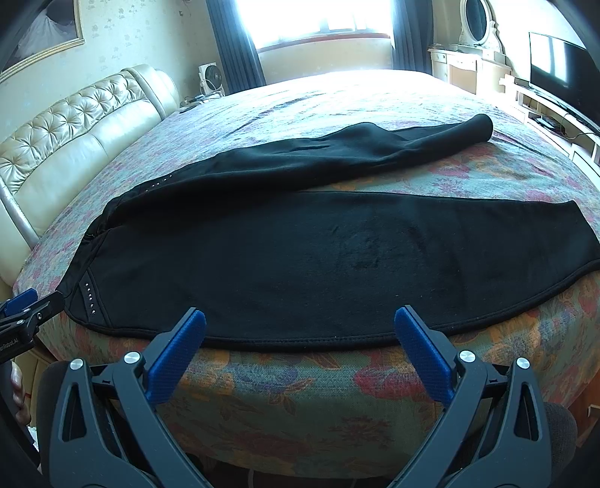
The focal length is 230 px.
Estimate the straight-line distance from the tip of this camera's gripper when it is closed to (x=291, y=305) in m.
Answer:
0.049

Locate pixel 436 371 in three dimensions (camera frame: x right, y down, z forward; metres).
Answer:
(0.049, 0.047, 0.065)

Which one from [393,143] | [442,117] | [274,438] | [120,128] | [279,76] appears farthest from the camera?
[279,76]

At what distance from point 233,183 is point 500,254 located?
0.327 m

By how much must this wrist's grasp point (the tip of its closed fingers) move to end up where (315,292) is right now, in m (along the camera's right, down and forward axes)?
(0.010, 0.002, 0.051)

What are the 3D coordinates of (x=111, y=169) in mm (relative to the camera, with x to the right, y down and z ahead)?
(-898, -349, 778)

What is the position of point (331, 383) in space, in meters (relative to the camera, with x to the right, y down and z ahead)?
(0.019, 0.091, 0.131)

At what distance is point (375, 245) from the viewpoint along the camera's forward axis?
0.662ft

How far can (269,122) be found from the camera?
539 mm

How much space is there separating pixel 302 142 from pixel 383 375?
37.7cm

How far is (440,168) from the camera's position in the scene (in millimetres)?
270

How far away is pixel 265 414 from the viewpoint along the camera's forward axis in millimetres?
123

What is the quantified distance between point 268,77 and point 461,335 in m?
3.438

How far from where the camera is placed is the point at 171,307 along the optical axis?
0.637 feet

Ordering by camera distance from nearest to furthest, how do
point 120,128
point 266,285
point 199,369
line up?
point 199,369, point 266,285, point 120,128

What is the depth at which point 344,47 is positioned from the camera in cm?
217.6

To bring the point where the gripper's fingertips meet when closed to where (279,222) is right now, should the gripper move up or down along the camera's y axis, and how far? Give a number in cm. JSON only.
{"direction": "up", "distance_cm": 5.9}

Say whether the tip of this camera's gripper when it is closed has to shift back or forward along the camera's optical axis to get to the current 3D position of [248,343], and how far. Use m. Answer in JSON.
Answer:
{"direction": "forward", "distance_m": 0.029}

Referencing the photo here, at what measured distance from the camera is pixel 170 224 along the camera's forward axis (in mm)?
288

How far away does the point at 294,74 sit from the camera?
2.517m

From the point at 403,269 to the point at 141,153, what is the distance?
1.060m

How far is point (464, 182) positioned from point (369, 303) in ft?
0.713

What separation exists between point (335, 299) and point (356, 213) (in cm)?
10.2

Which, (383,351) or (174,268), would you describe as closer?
(383,351)

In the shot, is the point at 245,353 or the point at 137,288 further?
the point at 137,288

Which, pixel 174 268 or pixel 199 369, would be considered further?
pixel 174 268

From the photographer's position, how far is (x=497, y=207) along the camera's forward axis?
0.655 ft
